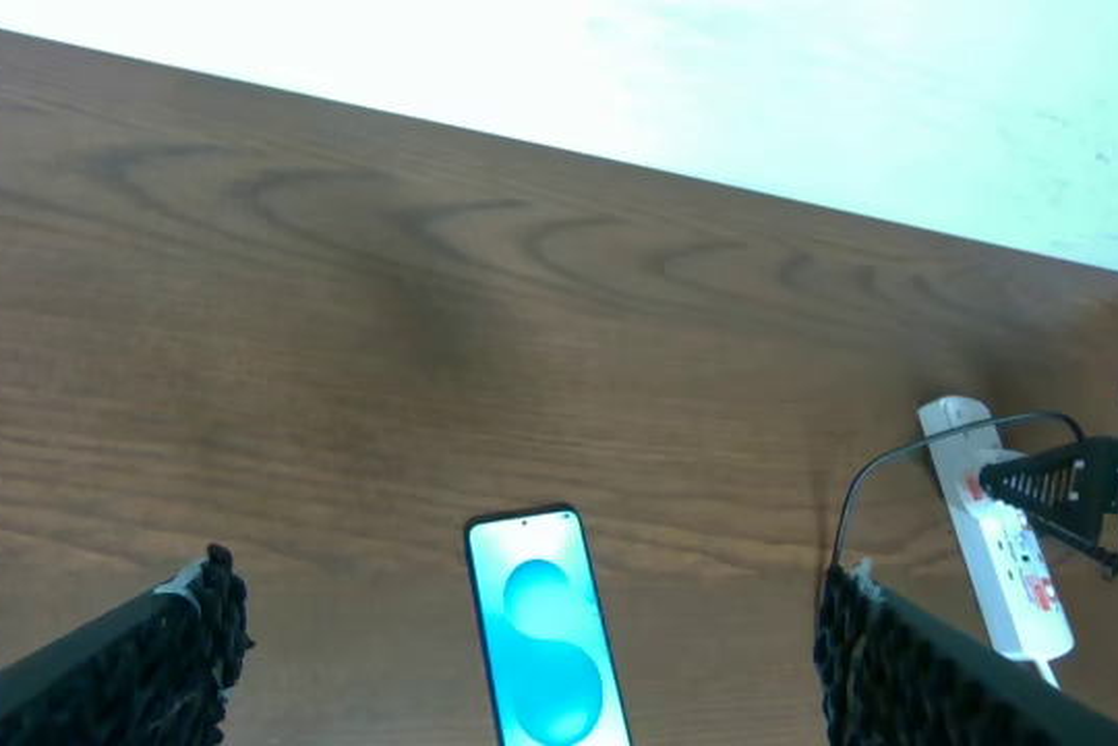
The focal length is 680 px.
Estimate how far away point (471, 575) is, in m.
0.40
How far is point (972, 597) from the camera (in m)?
0.52
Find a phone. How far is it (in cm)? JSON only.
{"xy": [553, 682], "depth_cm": 38.3}
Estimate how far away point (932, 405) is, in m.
0.57
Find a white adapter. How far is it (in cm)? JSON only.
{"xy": [1025, 622], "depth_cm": 49.3}
